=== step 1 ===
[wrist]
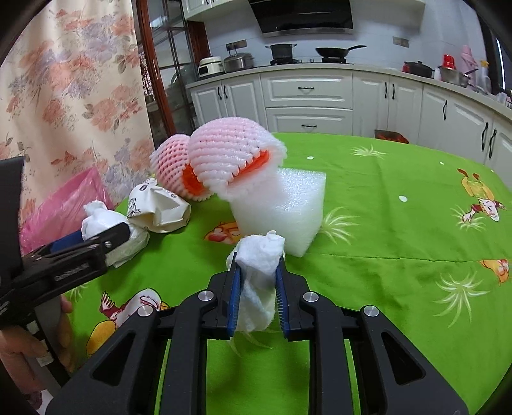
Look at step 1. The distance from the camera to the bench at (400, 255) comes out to 14 centimeters.
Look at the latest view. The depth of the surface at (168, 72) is 154 centimeters.
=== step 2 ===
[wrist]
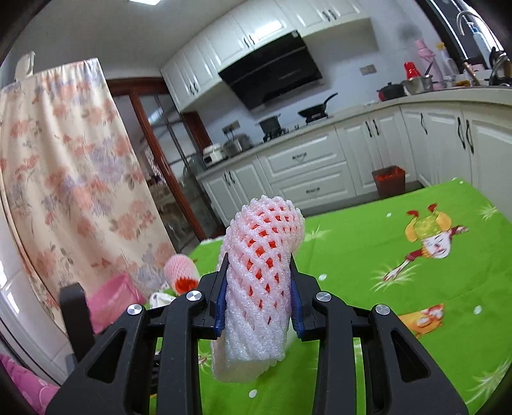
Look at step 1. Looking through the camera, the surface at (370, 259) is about 15 centimeters away.
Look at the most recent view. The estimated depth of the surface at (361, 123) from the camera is 126 centimeters.
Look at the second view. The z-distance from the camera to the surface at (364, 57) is 131 centimeters.
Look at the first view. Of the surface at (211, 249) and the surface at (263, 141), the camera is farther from the surface at (211, 249).
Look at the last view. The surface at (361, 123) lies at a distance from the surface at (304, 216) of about 99 centimeters.
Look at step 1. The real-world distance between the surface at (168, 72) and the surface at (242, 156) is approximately 221 centimeters.
